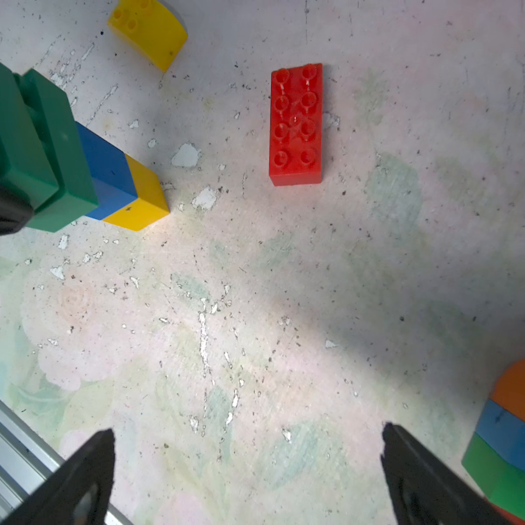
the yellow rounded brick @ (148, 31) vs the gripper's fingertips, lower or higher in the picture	Higher.
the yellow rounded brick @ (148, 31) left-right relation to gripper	Left.
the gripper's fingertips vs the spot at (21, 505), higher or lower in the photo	Higher.
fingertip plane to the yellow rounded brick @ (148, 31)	0.202 m.
